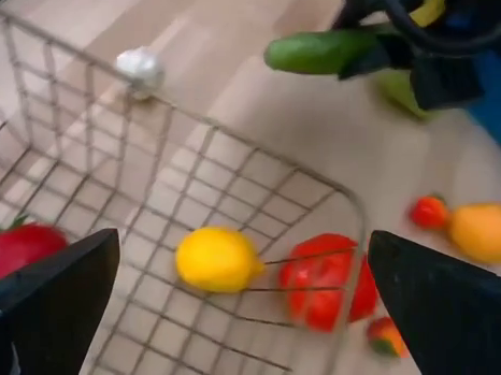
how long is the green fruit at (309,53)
88 millimetres
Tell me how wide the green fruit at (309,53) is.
34 millimetres
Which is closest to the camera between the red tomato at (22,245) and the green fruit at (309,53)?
the red tomato
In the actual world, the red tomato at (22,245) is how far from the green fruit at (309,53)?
271 millimetres
